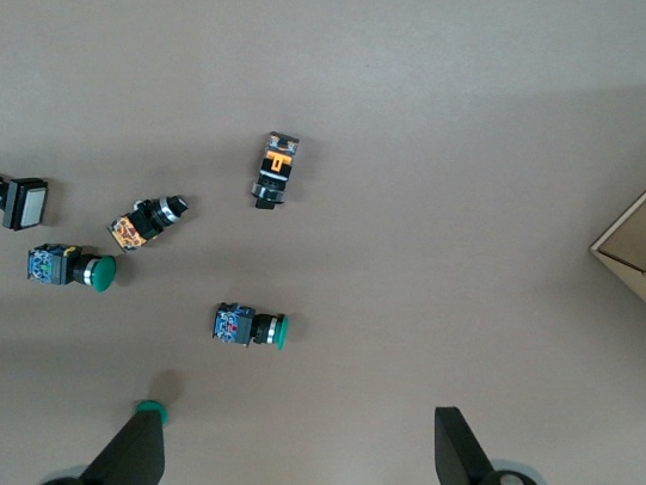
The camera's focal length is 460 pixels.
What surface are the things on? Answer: They are on a plain, smooth grey surface.
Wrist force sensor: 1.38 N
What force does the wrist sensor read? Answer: The wrist force sensor reads 1.38 N.
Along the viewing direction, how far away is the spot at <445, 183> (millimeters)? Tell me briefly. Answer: Estimated at 488 millimetres.
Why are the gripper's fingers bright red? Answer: The gripper's fingers aren't red; they are dark grey or black.
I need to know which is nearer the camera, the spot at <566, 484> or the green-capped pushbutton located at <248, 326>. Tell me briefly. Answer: The green-capped pushbutton located at <248, 326> is the nearer one.
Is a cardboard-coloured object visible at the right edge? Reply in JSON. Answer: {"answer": "yes"}
